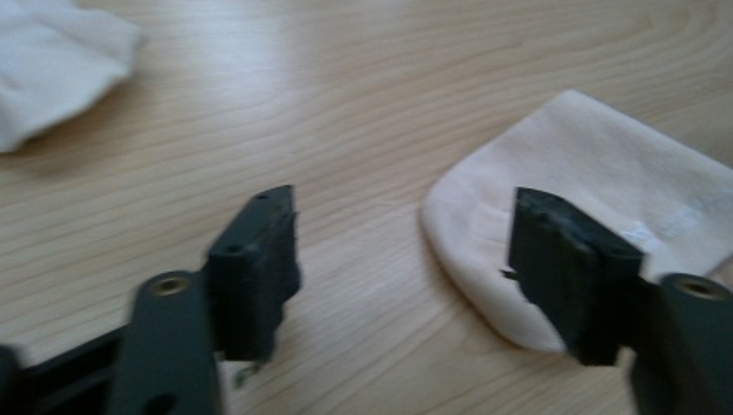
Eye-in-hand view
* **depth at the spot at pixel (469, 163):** 16.3 centimeters
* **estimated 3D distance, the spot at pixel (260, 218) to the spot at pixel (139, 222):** 7.1 centimeters
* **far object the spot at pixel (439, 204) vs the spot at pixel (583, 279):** The spot at pixel (439, 204)
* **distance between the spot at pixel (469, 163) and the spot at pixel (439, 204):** 2.8 centimeters
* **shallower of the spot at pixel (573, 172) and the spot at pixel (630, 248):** The spot at pixel (630, 248)
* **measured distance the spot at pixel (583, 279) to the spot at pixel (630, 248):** 1.0 centimeters
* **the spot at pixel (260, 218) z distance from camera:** 7.9 centimeters
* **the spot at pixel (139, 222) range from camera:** 12.5 centimeters
